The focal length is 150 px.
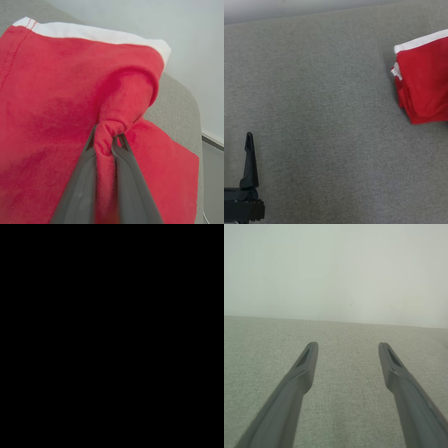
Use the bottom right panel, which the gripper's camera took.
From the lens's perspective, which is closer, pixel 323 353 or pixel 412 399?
pixel 412 399

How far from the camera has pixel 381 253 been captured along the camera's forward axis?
1.653 feet

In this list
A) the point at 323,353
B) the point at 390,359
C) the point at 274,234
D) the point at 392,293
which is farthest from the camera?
the point at 392,293

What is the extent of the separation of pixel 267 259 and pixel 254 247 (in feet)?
0.140

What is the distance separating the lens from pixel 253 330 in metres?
0.295

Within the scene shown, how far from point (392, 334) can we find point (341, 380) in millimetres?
223

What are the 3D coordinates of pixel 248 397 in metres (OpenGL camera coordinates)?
(-0.099, -0.069, -0.169)

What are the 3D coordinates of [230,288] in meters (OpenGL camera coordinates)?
(-0.327, 0.146, -0.476)

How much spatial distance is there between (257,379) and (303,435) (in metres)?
0.091

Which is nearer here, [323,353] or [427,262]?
[323,353]

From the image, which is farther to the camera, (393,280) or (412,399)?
(393,280)

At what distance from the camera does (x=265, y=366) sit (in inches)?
8.36

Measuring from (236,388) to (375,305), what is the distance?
20.93 inches

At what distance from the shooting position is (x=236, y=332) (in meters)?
0.277

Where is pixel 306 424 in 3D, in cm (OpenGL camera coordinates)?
(-3.0, -9.1, -15.2)

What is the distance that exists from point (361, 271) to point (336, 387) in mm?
445

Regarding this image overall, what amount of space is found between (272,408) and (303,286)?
0.499 metres

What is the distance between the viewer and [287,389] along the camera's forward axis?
0.233 feet

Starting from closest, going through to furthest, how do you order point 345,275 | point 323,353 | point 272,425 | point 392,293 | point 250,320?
point 272,425
point 323,353
point 250,320
point 345,275
point 392,293

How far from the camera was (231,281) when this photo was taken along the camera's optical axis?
1.533 feet

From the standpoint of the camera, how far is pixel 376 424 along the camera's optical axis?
162mm

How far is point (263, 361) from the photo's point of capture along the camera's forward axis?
8.63 inches

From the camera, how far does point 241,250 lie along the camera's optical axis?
43.4 cm
